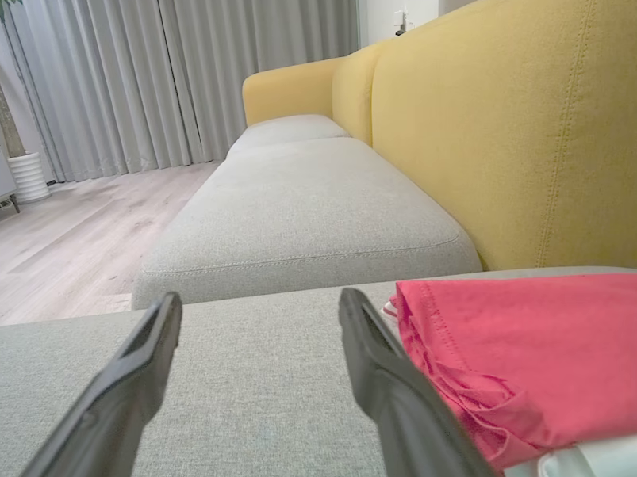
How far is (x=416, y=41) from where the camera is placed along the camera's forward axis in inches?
41.65

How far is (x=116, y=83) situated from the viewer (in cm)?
329.5

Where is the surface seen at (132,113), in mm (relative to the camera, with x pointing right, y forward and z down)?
(-1663, 3390, -1132)

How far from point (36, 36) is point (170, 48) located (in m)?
1.177

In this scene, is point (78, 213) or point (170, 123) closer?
point (78, 213)

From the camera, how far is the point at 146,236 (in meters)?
1.781

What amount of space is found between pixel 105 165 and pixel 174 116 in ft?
2.727

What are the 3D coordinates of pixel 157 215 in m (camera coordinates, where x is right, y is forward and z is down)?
(-0.892, 2.081, -0.130)

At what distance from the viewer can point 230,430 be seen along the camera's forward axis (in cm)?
22.4

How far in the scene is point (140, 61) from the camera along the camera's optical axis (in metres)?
3.263

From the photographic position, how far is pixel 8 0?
2416 mm

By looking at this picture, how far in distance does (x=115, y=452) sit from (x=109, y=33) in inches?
156.19

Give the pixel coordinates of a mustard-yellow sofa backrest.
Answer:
(580, 114)

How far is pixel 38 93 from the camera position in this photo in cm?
324.7

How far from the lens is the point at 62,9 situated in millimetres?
3069

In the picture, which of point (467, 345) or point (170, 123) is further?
point (170, 123)

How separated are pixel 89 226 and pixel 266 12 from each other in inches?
90.19

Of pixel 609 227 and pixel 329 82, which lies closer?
pixel 609 227
